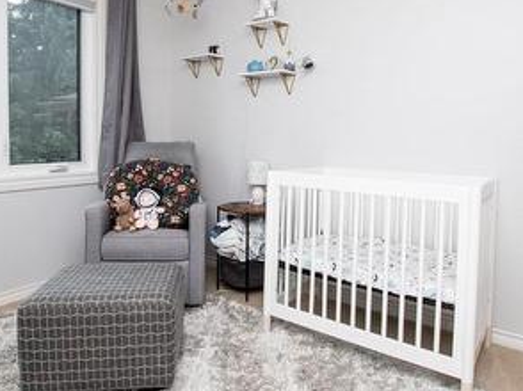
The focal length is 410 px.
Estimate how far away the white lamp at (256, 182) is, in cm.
266.2
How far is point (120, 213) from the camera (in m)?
2.45
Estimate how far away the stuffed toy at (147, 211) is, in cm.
249.4
